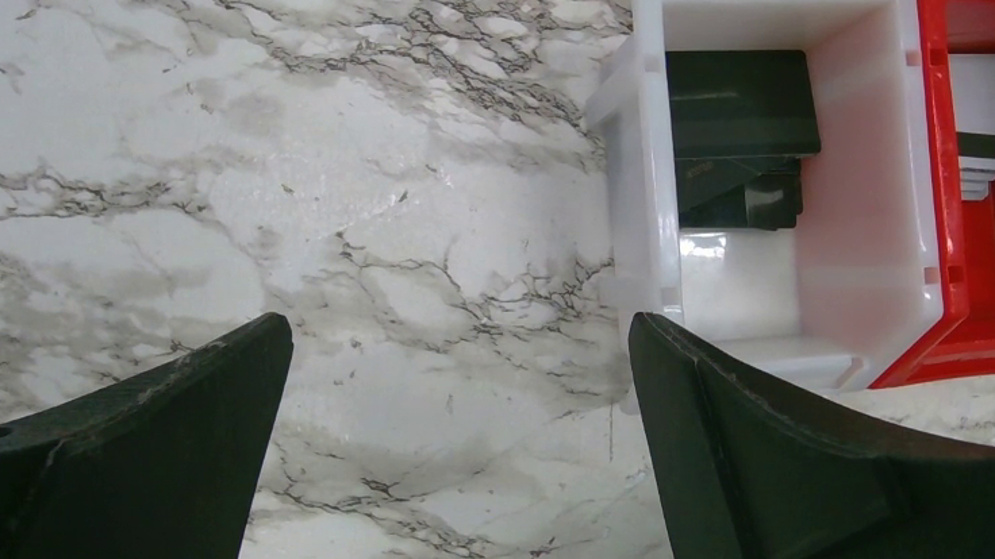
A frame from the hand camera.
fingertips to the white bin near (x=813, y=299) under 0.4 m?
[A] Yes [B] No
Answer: A
